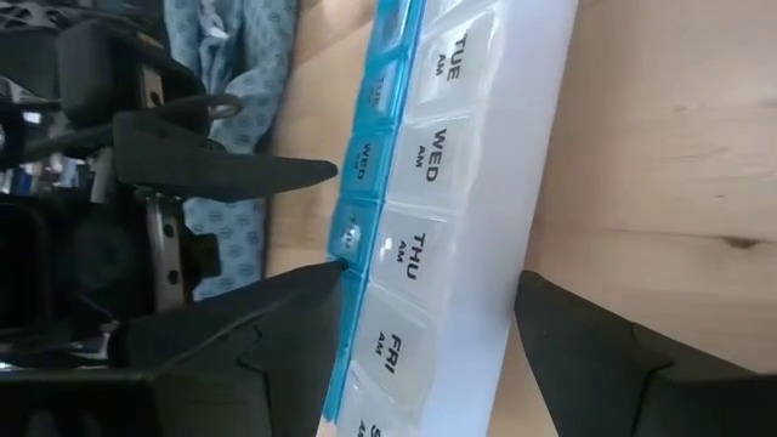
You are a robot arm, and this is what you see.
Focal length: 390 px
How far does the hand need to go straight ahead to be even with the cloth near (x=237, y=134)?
19 centimeters
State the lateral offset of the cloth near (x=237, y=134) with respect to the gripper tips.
left by 12 centimeters
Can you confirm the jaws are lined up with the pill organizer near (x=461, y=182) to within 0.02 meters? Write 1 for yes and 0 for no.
0
